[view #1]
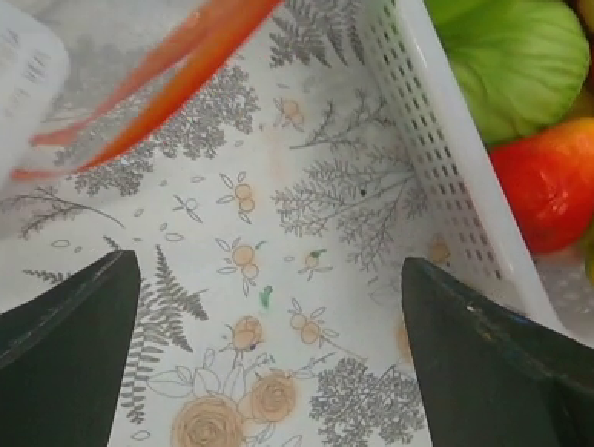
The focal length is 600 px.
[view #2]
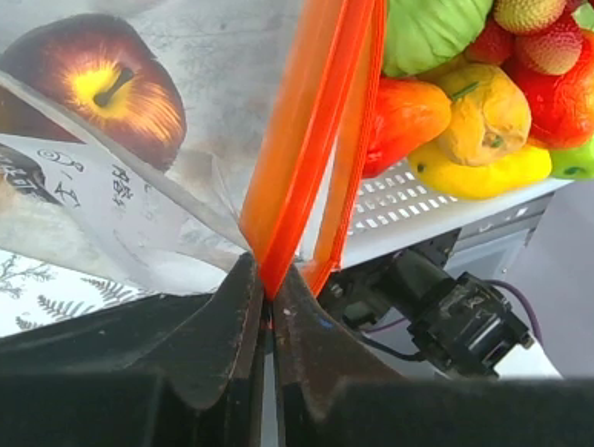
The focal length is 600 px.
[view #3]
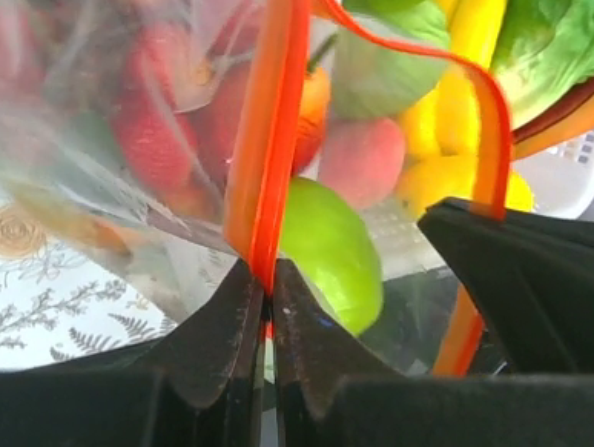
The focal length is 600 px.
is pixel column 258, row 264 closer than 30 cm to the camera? yes
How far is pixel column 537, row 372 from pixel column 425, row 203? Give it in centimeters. ~24 cm
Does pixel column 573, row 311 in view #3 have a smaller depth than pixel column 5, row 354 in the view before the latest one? yes
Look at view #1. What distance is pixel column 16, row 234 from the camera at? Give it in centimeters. ~30 cm
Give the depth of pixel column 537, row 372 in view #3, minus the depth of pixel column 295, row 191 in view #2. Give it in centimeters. 11 cm
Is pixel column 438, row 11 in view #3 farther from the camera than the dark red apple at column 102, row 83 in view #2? yes
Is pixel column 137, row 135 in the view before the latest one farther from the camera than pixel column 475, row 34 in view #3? no
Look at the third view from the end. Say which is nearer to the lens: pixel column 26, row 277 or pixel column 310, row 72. pixel column 26, row 277
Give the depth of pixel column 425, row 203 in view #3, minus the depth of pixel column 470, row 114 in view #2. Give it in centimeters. 10 cm
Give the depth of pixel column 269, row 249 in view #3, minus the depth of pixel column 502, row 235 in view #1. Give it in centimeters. -16 cm
